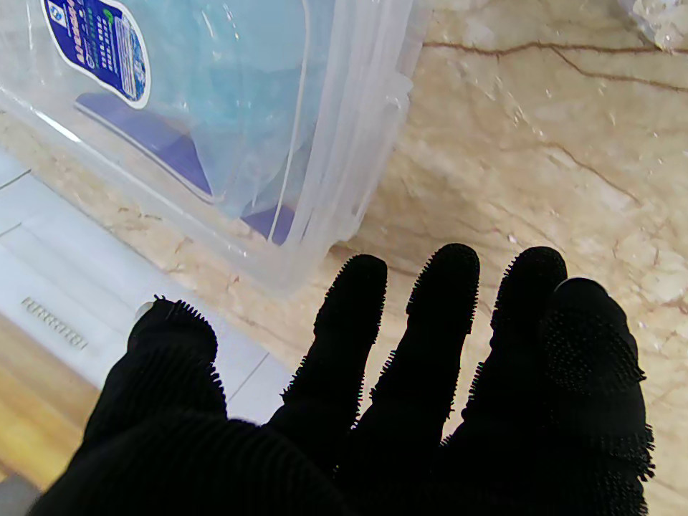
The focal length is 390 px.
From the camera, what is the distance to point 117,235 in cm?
44.6

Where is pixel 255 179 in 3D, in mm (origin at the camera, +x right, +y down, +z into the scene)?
(-59, -52, 267)

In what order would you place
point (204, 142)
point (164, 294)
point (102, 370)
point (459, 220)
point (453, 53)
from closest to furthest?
1. point (453, 53)
2. point (459, 220)
3. point (204, 142)
4. point (102, 370)
5. point (164, 294)

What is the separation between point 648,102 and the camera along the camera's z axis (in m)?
0.132

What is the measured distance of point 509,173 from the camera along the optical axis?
0.568ft

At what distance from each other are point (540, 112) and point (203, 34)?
0.182 metres

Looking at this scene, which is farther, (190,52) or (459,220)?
(190,52)

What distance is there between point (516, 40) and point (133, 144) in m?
0.292

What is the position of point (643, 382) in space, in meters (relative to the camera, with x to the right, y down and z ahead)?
(0.158, 0.065, 0.194)

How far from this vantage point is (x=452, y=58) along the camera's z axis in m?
0.160

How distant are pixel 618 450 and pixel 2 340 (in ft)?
1.559

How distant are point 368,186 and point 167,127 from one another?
0.163m

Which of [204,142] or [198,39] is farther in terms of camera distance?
[204,142]

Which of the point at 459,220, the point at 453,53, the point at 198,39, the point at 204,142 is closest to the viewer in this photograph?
the point at 453,53

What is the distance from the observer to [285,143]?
0.772ft

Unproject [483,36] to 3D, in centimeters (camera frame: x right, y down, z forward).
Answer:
(5.4, -8.5, 15.0)

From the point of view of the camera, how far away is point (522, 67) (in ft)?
0.485

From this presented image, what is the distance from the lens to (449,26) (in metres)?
0.154

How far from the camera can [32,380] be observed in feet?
1.168

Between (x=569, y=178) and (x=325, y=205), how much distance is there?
0.136 meters

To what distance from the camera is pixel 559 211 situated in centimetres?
17.0

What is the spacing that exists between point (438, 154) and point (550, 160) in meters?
0.050

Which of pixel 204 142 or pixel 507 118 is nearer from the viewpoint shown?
pixel 507 118
